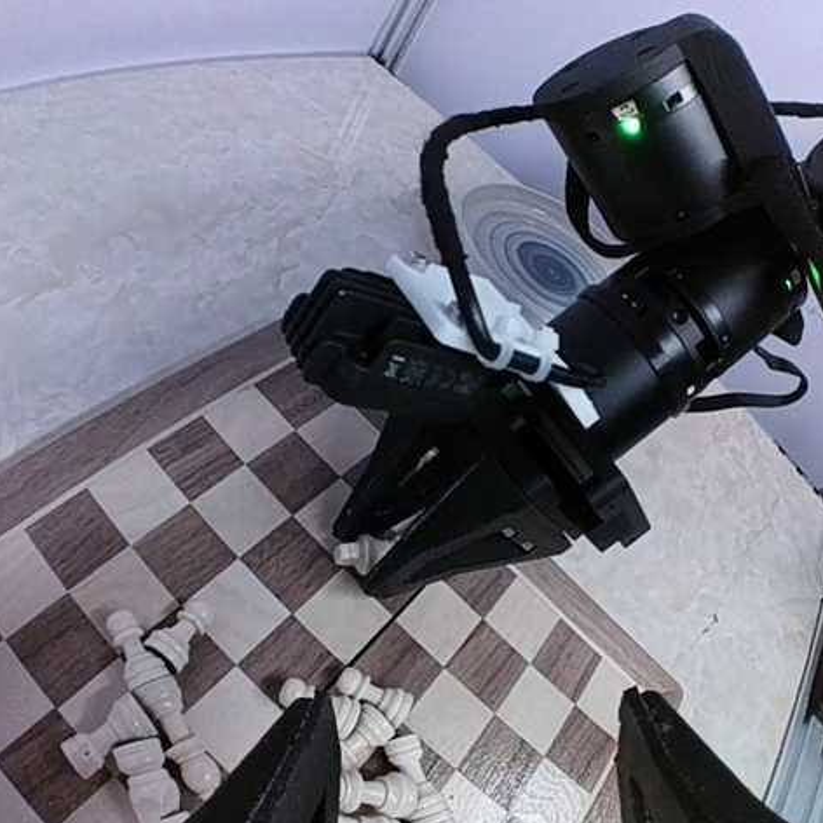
**How far does the pawn near [391, 701] sit to either side of the jaws (cm)?**
left by 2.9

**gripper pushed 5 cm where it points... still short of the pawn near [391, 701]? (yes/no)**
yes

